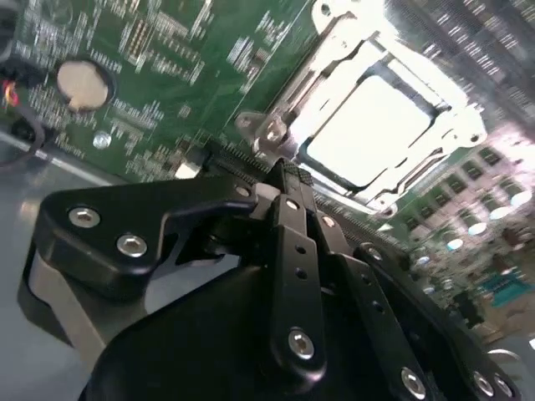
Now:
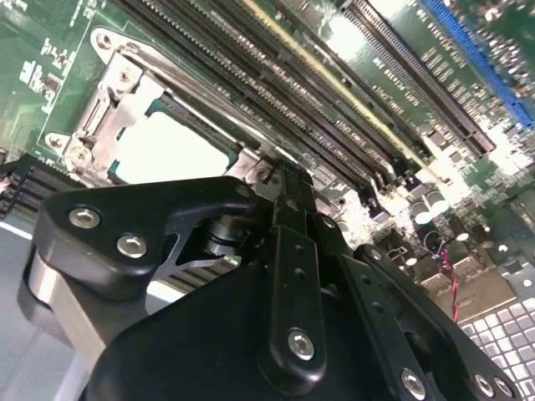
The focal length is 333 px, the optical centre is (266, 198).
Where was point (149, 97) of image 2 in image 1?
[365, 62]
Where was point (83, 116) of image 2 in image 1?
[286, 90]
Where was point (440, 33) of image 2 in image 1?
out of view
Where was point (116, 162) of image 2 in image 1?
[309, 139]
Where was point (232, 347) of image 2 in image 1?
on the gripper
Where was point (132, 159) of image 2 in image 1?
[329, 131]
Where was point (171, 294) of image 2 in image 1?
hidden
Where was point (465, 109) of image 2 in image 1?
out of view
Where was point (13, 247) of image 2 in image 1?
hidden
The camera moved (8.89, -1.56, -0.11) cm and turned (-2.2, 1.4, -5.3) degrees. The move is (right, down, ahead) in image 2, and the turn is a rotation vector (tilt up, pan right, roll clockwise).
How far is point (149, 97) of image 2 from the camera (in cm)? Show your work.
In image 1: (365, 62)
Lens distortion: small
With the camera's turn undone = (365, 62) rotated by (2.2, -1.4, 5.3) degrees = (371, 57)
Shift in x = 371 - 149 = 222 px
Pixels from centre = 371 - 266 = 105 px
Depth = (focal length * move right - pixels from centre * move ahead) / shift = (333 * 8.89 - 105 * (-0.11)) / 222 = (2960.37 - (-11.55)) / 222 = 2971.92 / 222 = 13.4 cm
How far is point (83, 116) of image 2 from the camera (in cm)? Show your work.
In image 1: (286, 90)
Lens distortion: small
With the camera's turn undone = (286, 90) rotated by (2.2, -1.4, 5.3) degrees = (289, 78)
Shift in x = 289 - 83 = 206 px
Pixels from centre = 289 - 266 = 23 px
Depth = (focal length * move right - pixels from centre * move ahead) / shift = (333 * 8.89 - 23 * (-0.11)) / 206 = (2960.37 - (-2.53)) / 206 = 2962.9 / 206 = 14.4 cm
